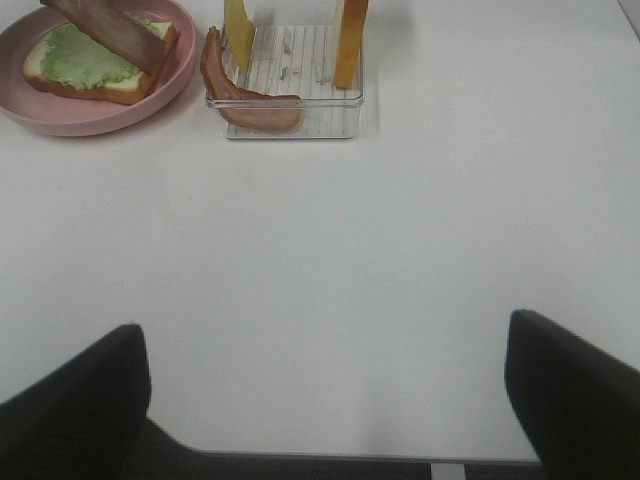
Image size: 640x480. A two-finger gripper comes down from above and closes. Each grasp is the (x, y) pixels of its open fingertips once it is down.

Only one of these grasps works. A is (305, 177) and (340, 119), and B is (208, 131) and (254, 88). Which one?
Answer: B

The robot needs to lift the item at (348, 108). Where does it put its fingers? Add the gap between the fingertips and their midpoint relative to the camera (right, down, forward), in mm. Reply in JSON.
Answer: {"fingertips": [[211, 137], [255, 86]], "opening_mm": 68, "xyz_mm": [-73, -95, 428]}

